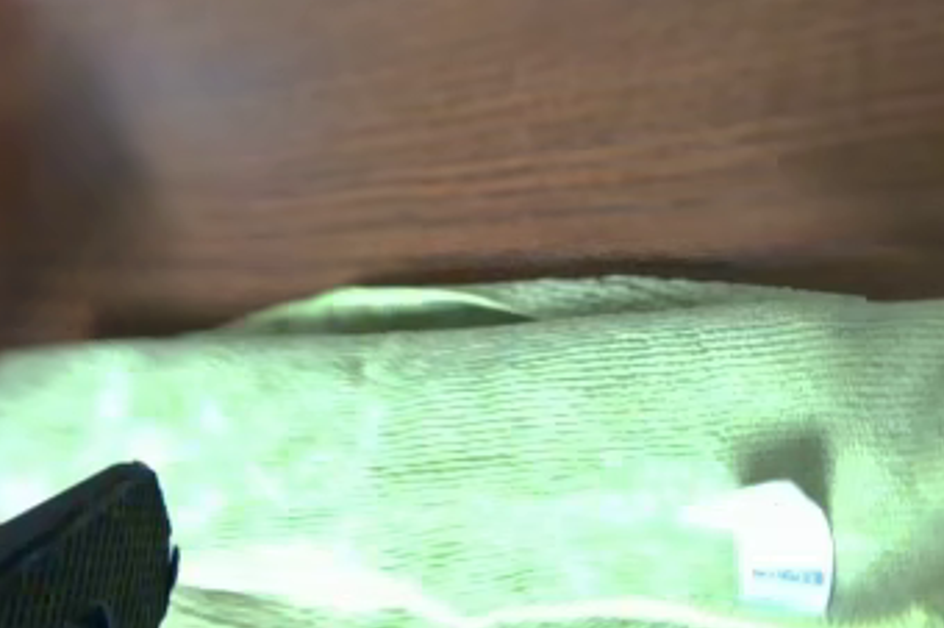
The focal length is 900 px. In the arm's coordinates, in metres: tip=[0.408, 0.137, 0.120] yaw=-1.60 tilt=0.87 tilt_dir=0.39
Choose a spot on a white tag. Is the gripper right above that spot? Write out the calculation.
White tag: pixel (776, 521)
Spot straight below the gripper: (807, 529)
Error right in the picture ~ -0.006 m
Error up in the picture ~ 0.002 m
Picture right, in the arm's axes = (cos(yaw), sin(yaw)) = (cos(-1.60), sin(-1.60)) = (-0.029, -1.000)
Picture up, in the arm's axes = (-sin(yaw), cos(yaw)) = (1.000, -0.029)
Move = error right * picture right + error up * picture up = -0.006 * (-0.029, -1.000) + 0.002 * (1.000, -0.029) = (0.002, 0.006) m
New position = tip + move = (0.408, 0.137) + (0.002, 0.006) = (0.410, 0.143) m
Distance to move = sqrt(0.002**2 + 0.006**2) = 0.006 m
Lined up (within 0.02 m)? 0.006 < 0.02, so yes
